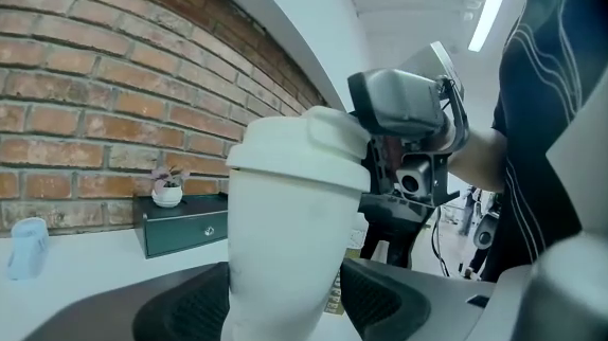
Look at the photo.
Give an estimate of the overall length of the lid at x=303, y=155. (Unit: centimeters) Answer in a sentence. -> The true length of the lid at x=303, y=155, not its pixel size, is 5.5 cm.
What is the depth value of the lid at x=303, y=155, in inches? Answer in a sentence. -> The lid at x=303, y=155 lies at roughly 2.2 in from the camera.
